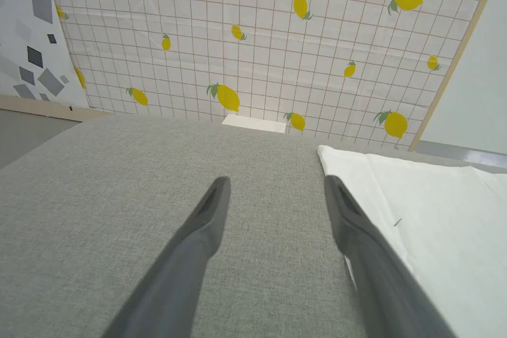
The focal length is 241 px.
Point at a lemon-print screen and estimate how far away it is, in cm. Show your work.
Pixel: (249, 72)
Edge pixels: (83, 75), (450, 75)
Apparent size = 450 - 83 = 367 px
Actual size ≈ 119.2 cm
Distance = focal length * actual size / apparent size = 241 * 119.2 / 367 = 78.3 cm
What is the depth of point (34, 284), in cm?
15.1
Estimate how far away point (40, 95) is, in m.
0.901
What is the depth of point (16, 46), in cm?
79.4
